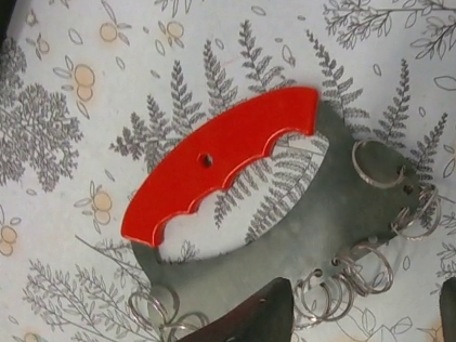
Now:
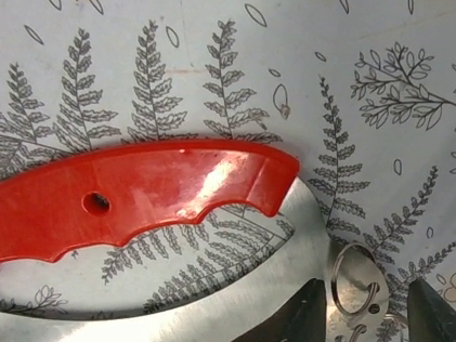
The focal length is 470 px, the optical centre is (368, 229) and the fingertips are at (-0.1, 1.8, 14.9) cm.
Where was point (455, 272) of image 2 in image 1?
out of view
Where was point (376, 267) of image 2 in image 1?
[394, 154]
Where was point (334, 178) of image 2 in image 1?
[337, 94]
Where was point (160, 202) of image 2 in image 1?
[240, 149]
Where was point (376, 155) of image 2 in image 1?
[359, 67]
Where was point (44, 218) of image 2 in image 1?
[180, 181]
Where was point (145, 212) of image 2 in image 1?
[233, 158]
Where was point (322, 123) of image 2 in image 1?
[317, 60]
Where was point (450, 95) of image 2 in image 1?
[391, 5]
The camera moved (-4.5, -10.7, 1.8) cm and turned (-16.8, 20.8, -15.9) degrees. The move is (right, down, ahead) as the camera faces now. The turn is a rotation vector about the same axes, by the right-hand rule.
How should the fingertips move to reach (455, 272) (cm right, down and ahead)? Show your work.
Same point in image 1: out of view, so can't triangulate
Estimated depth ≈ 16.4 cm
Right of the camera = (x - centre x) × depth / focal length = (455 - 368) × 16.4 / 470 = 3.0 cm
Down from the camera = (y - centre y) × depth / focal length = (272 - 229) × 16.4 / 470 = 1.5 cm
Offset = (right, down, depth) - fingertips = (3.0, 1.5, 16.4) - (-0.1, 1.8, 14.9) = (3.1, -0.3, 1.5) cm
Between the fingers? maybe
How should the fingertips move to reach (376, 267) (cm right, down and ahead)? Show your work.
Same point in image 1: (394, 154)
Lens distortion: small
Corrected for the turn = (394, 154) rotated by (16.8, -20.8, 15.9) degrees = (258, -19)
Disparity in y = -19 - 267 = -286 px
Pixels from centre = -19 - 229 = -248 px
Depth = (focal length × move down - pixels from centre × move ahead) / disparity = (470 × (-10.7) - (-248) × 1.8) / (-286) = (-5029 - (-446.4)) / (-286) = -4582.6 / (-286) = 16.0 cm
Right of the camera = (x - centre x) × depth / focal length = (376 - 368) × 16.0 / 470 = 0.3 cm
Down from the camera = (y - centre y) × depth / focal length = (267 - 229) × 16.0 / 470 = 1.3 cm
Offset = (right, down, depth) - fingertips = (0.3, 1.3, 16.0) - (-0.1, 1.8, 14.9) = (0.4, -0.5, 1.1) cm
Between the fingers? maybe
